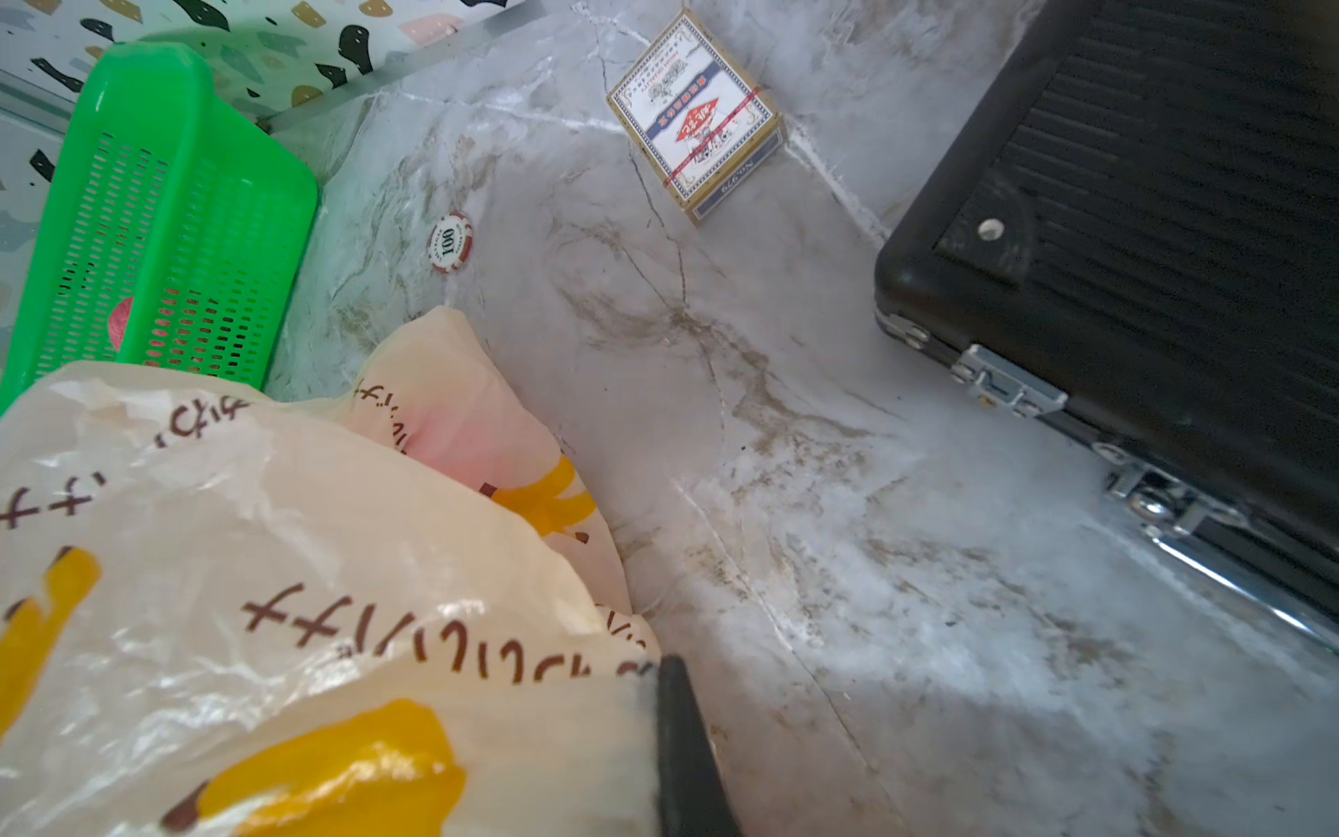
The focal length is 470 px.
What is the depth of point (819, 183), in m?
0.220
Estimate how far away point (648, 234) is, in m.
0.260
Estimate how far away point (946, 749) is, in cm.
17.7
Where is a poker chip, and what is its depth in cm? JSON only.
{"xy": [453, 234], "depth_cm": 32.9}
